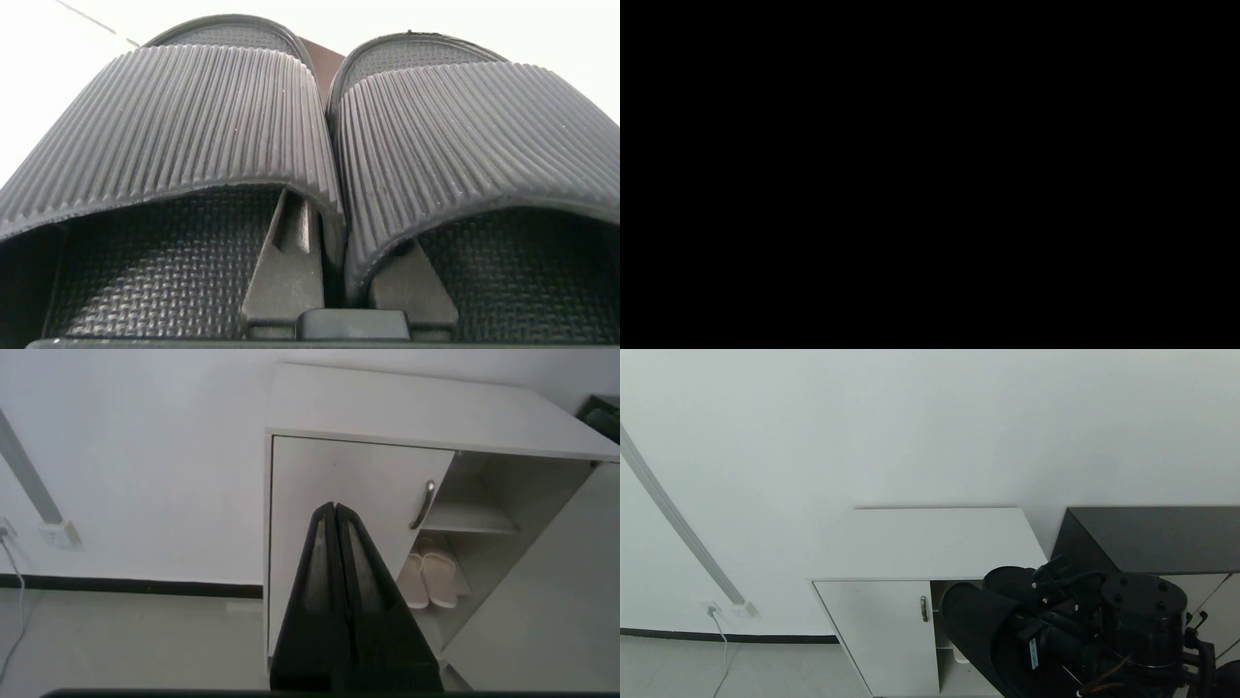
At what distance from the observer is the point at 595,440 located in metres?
0.519

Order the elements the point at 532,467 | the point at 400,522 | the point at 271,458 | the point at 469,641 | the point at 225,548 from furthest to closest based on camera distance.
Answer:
1. the point at 225,548
2. the point at 469,641
3. the point at 532,467
4. the point at 400,522
5. the point at 271,458

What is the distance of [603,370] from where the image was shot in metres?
0.700

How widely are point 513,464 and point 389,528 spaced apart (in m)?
0.413

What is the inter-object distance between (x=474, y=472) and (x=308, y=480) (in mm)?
618

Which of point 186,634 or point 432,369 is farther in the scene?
point 186,634

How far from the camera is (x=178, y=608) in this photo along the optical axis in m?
1.170

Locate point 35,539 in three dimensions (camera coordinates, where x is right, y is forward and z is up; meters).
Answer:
(-0.881, 1.011, -0.040)

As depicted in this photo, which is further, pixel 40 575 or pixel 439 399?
pixel 40 575

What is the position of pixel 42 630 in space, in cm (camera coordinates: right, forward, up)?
(-90.8, 107.2, -35.5)

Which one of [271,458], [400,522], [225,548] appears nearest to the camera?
[271,458]

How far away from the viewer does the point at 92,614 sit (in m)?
1.124

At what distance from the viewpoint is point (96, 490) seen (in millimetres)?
883

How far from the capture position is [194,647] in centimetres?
108.3

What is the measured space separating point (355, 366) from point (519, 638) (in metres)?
0.735

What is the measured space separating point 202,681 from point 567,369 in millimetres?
1291

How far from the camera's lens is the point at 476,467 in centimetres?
87.2

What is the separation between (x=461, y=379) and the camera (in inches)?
27.56

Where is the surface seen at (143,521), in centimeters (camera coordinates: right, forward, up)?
(-50.5, 96.3, 1.9)

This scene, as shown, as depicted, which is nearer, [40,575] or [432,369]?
[432,369]

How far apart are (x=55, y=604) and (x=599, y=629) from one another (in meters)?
1.574

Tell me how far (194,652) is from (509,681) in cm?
94.8

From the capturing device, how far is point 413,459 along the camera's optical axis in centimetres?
47.4
